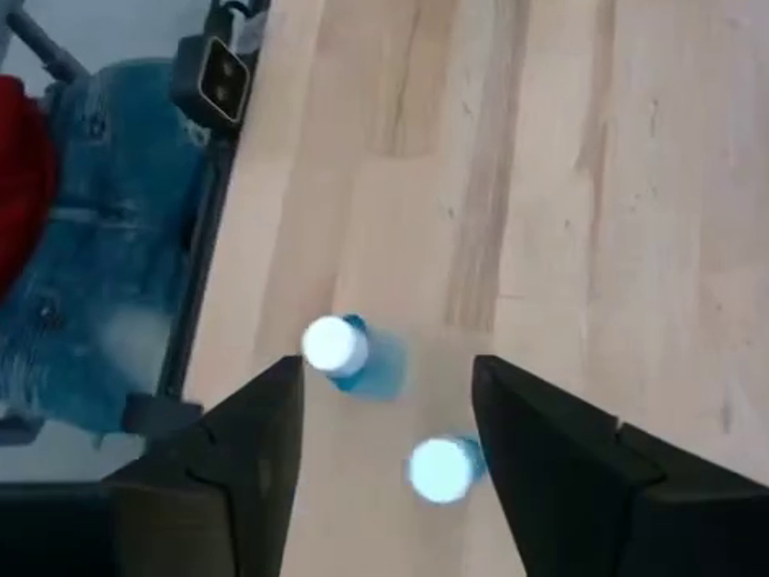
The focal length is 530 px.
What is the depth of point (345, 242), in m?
0.335
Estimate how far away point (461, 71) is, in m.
0.336
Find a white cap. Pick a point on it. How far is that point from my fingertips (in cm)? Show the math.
Where the fingertips would meet: at (388, 376), depth ≈ 10.9 cm
White cap: at (332, 340), depth ≈ 22.1 cm
Forward = object depth - fingertip depth = 22.1 - 10.9 = 11.2 cm
Right of the fingertips ≈ -1.2 cm
Down from the fingertips ≈ 0.4 cm
Distance = √(forward² + right² + down²) = √(11.2² + (-1.2)² + 0.4²) = 11.3 cm
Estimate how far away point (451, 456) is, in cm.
19.1
